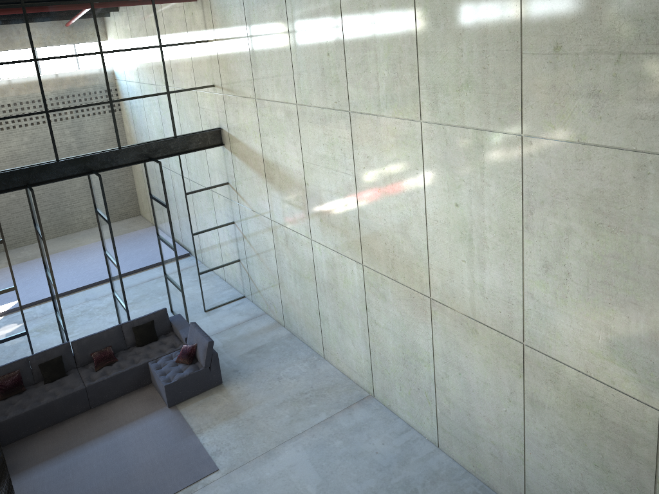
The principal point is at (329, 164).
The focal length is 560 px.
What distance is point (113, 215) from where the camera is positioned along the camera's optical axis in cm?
1847

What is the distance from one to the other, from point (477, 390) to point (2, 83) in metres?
8.61

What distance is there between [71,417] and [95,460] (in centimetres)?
127

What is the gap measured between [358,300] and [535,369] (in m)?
3.15

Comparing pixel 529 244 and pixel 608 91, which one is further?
pixel 529 244

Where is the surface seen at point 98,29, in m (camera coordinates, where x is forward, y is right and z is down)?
(9.99, -4.09, -2.39)

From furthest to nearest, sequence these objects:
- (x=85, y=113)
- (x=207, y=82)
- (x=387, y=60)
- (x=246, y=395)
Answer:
(x=207, y=82) → (x=85, y=113) → (x=246, y=395) → (x=387, y=60)

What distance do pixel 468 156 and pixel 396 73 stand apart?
1.39m

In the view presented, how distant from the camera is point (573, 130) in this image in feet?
16.3

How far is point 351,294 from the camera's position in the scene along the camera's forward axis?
8.75 meters

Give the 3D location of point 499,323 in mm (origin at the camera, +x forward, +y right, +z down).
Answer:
(6257, 1879, 1759)

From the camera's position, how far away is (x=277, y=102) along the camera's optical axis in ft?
30.8

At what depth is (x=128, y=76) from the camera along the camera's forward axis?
10427 mm

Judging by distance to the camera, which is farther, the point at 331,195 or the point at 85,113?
the point at 85,113

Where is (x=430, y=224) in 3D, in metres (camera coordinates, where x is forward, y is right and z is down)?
(6.84, 1.23, 0.73)

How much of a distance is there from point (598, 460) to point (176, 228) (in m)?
12.4

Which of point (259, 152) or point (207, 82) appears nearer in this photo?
point (259, 152)

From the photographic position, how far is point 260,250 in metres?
11.3

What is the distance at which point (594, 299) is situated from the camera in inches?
204

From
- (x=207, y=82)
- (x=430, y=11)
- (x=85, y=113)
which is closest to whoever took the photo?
(x=430, y=11)

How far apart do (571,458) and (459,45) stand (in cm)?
442

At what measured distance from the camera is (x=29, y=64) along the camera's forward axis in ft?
31.1

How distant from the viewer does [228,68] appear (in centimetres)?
1064
